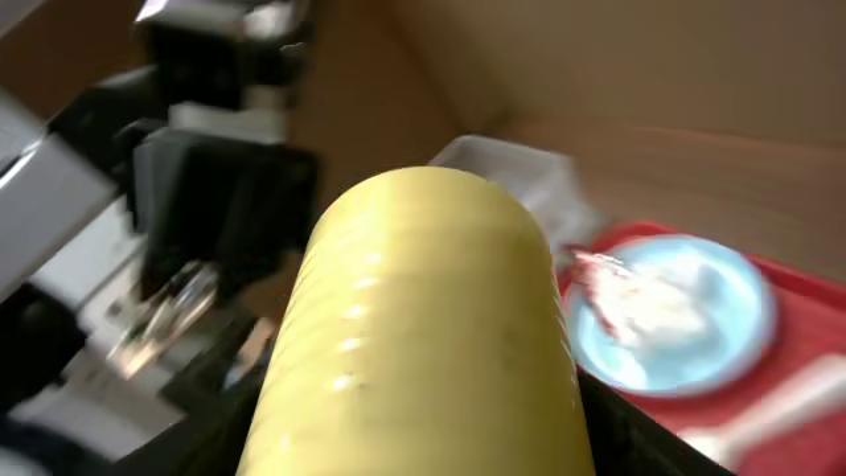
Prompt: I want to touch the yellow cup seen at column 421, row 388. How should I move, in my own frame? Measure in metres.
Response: Right by 0.001 metres; up by 0.017 metres; back by 0.016 metres

